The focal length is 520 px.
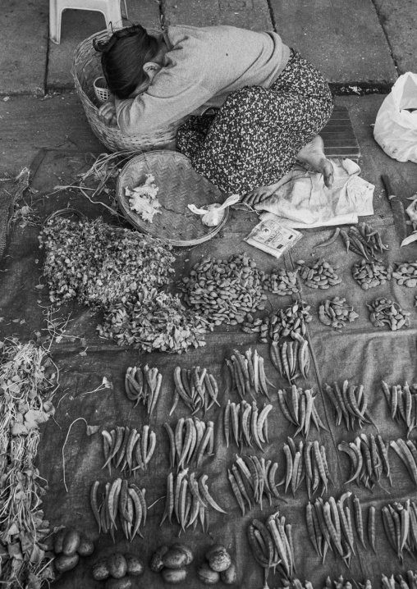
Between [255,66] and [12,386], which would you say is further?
[255,66]

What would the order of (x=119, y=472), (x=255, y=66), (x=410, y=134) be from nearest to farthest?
(x=119, y=472)
(x=255, y=66)
(x=410, y=134)

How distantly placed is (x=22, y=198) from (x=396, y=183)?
3.23m

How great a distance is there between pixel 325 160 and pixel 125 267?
194cm

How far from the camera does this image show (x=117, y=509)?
2.95 m

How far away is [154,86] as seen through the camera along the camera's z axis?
11.8ft

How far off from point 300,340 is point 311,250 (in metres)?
0.91

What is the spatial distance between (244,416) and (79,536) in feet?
3.80

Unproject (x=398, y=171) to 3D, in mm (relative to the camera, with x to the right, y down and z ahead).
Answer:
(1729, -1124, 4762)

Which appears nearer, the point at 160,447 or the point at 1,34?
the point at 160,447

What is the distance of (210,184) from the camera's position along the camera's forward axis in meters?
4.31

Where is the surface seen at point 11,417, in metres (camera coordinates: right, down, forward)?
(-1.17, 0.72, 3.09)

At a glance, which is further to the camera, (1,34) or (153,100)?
(1,34)

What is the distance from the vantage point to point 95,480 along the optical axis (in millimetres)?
3064

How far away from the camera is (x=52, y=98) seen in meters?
4.95

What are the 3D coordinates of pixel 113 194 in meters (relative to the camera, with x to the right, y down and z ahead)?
(-0.79, -0.83, 4.34)

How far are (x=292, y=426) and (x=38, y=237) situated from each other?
222 cm

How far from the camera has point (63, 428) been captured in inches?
128

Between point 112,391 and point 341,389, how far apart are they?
152cm

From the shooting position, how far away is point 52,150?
15.0 feet

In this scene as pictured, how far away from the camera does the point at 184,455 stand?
10.2ft

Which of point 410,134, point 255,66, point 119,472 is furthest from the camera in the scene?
point 410,134

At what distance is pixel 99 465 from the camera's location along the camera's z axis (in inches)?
123
